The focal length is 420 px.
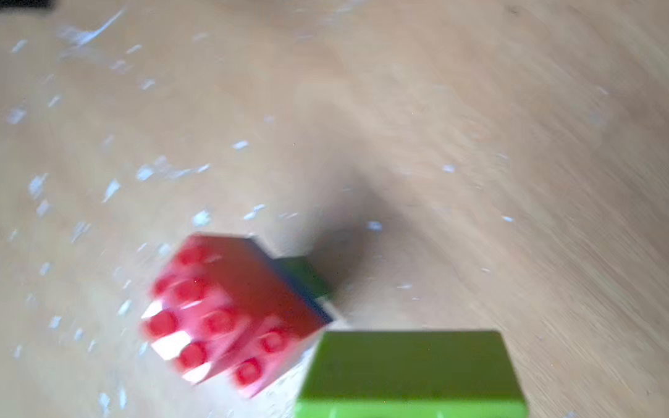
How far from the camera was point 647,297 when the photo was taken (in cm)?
21.0

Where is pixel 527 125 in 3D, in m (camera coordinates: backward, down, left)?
(-0.238, -0.047, -0.116)

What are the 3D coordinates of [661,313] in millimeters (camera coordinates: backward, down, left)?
(-207, 55, -187)

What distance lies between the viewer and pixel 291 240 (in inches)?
10.75

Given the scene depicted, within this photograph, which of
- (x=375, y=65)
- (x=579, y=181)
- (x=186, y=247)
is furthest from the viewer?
(x=375, y=65)

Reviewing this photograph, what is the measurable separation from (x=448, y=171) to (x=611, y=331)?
0.425ft

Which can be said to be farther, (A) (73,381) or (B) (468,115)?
(A) (73,381)

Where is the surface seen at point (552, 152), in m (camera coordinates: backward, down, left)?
(-0.233, -0.031, -0.130)

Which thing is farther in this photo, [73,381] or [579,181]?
[73,381]

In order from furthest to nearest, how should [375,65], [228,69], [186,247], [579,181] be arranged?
[228,69], [375,65], [579,181], [186,247]

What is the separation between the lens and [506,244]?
235mm

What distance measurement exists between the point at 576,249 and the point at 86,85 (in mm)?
339

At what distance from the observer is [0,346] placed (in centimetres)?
33.0

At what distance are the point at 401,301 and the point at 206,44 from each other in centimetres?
20.3

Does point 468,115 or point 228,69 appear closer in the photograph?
point 468,115

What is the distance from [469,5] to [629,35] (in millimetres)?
94

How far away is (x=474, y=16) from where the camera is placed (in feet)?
0.832

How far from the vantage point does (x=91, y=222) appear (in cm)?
31.6

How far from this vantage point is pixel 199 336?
6.41 inches

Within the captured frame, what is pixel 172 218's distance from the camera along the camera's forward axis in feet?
0.979

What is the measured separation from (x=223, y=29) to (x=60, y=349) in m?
0.235

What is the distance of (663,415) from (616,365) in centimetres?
3.6

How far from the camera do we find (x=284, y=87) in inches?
11.19
